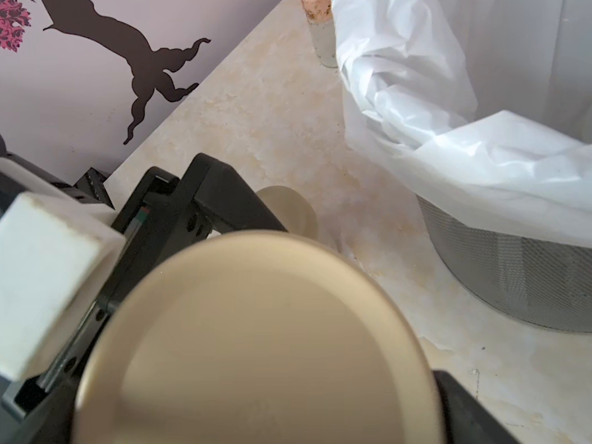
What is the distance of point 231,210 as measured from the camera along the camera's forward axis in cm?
15.8

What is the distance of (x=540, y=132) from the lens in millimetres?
130

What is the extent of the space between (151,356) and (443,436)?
0.064m

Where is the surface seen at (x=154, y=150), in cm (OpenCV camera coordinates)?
(-25.8, -12.2, 65.0)

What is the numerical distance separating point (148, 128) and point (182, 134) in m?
0.139

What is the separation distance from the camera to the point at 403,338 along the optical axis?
0.088m

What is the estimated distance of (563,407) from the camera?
1.125 feet

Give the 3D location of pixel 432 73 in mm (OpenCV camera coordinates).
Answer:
(64, -67, 181)

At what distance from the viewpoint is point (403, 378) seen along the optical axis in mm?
87

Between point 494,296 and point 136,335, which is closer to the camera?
point 136,335

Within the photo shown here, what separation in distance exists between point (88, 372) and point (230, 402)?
0.032 metres

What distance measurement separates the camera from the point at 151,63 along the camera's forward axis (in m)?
0.653

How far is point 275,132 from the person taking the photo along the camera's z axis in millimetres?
562

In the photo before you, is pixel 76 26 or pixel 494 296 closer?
pixel 494 296

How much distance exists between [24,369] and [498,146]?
14.4 centimetres

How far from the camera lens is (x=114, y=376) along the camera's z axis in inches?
3.27

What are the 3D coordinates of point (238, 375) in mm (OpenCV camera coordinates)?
(-13, 31, 86)

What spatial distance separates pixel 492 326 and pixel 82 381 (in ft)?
1.236

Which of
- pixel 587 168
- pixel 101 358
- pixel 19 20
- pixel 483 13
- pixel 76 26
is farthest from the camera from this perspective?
pixel 76 26

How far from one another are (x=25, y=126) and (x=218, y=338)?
69.0 cm

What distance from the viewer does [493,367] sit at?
367 mm

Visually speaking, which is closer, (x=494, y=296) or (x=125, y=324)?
(x=125, y=324)

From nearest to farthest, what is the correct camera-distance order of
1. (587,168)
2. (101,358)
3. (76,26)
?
(101,358) < (587,168) < (76,26)
